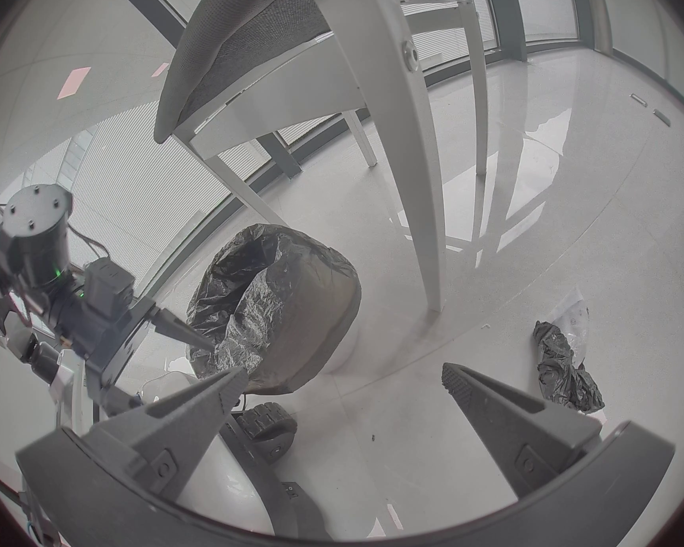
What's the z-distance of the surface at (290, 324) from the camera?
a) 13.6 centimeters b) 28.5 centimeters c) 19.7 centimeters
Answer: c
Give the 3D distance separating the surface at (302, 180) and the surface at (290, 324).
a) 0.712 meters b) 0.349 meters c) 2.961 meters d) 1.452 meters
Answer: a
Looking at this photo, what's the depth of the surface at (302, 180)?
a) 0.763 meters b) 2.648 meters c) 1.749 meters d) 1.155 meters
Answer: a
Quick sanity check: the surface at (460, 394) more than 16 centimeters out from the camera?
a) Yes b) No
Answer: b
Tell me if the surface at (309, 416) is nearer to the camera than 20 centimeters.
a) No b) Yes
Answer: a
